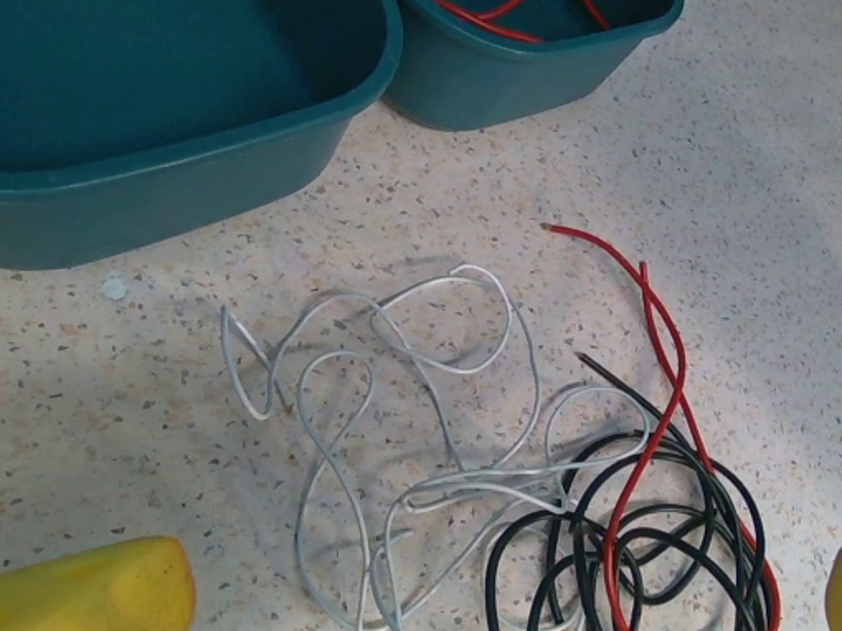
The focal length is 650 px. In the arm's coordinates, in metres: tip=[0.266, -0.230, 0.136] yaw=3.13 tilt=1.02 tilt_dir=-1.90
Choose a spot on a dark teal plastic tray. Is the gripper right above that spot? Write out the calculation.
Dark teal plastic tray: pixel (162, 90)
Spot straight below the gripper: (325, 622)
Gap right in the image ≈ -0.085 m
Gap up in the image ≈ 0.176 m
Image right, in the arm's axes = (cos(yaw), sin(yaw)) = (cos(3.13), sin(3.13)) = (-1.000, 0.012)
Image up, in the arm's axes = (-sin(yaw), cos(yaw)) = (-0.012, -1.000)
Move = gap right × image right + gap up × image up = -0.085 × (-1.000, 0.012) + 0.176 × (-0.012, -1.000) = (0.083, -0.177) m
New position = tip + move = (0.266, -0.230) + (0.083, -0.177) = (0.349, -0.407) m
Length of the move = √(0.083² + (-0.177)²) = 0.195 m
Lined up (within 0.02 m)? 0.195 ≥ 0.02, so no
